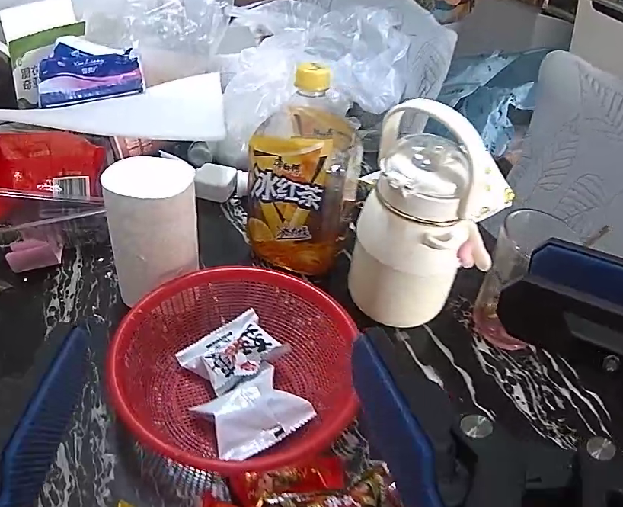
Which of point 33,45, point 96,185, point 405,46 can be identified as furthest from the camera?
point 405,46

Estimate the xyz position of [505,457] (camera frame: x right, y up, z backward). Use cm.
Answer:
(3.6, -3.6, -7.3)

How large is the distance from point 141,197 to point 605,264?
0.976ft

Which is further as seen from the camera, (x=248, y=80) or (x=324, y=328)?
(x=248, y=80)

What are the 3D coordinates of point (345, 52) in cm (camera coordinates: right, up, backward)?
(7.0, 34.5, -76.6)

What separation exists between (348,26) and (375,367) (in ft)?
2.628

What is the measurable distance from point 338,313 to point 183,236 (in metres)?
0.137

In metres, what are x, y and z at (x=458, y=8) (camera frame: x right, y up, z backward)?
(0.723, 1.071, -1.856)

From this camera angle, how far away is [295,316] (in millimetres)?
383

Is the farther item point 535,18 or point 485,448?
point 535,18

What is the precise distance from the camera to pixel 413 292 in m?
0.388

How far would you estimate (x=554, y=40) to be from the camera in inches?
66.86

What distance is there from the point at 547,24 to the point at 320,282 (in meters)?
1.899

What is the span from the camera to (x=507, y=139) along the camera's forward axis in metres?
1.732

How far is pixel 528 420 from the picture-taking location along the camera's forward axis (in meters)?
0.359

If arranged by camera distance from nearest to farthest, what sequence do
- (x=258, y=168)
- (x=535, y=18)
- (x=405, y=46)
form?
1. (x=258, y=168)
2. (x=405, y=46)
3. (x=535, y=18)

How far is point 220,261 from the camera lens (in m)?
0.473

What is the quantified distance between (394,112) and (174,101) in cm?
30.0

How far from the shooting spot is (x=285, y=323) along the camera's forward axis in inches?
15.33

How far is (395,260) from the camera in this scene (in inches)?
14.51

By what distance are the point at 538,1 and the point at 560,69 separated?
6.448ft

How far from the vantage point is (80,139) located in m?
0.443

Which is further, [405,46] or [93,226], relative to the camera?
[405,46]
